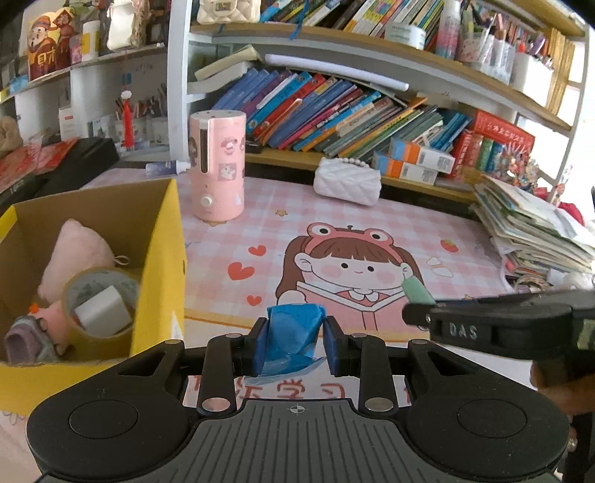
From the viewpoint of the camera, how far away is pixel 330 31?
15.22 inches

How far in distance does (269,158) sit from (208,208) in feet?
0.75

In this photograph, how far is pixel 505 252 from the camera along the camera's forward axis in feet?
1.34

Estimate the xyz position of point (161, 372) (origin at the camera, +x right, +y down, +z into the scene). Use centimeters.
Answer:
(-4.1, 3.5, 7.0)

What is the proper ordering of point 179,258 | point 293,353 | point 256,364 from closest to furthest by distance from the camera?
1. point 256,364
2. point 293,353
3. point 179,258

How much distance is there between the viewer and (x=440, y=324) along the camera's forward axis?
14.1 cm

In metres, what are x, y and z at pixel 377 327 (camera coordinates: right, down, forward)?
(0.087, 0.078, 0.292)

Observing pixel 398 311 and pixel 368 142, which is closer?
pixel 398 311

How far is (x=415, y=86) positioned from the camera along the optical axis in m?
0.56

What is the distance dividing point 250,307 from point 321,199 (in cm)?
28.9

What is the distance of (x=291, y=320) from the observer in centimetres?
13.8

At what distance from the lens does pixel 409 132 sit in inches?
21.67

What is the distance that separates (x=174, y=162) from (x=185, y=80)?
181 millimetres

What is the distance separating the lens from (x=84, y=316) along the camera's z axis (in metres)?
0.20

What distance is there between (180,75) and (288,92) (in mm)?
235

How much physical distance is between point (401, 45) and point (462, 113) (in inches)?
11.46

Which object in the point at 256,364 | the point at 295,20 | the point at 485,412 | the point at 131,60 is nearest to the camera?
the point at 485,412

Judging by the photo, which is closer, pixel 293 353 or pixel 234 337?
pixel 234 337

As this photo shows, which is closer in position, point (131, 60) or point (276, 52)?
point (276, 52)

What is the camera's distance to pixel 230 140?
34.7 cm

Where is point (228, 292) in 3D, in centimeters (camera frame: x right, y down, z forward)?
(-8.0, 4.1, 30.8)

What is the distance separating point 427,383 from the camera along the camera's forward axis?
0.07m

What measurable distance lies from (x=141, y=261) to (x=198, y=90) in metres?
0.41
